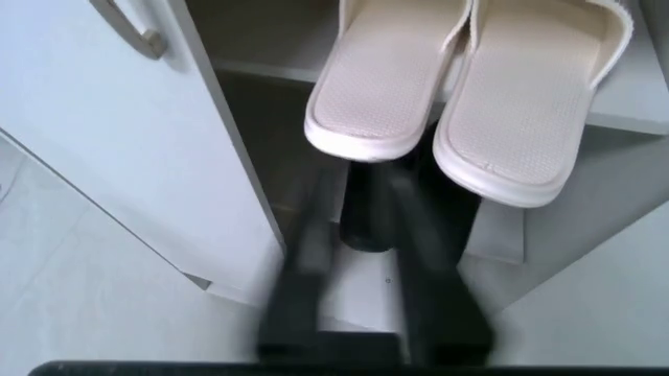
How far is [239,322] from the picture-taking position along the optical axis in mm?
750

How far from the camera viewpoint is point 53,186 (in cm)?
106.8

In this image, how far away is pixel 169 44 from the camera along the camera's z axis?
0.269 m

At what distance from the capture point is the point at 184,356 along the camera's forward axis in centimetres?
72.3

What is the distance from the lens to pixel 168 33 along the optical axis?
26.1 cm
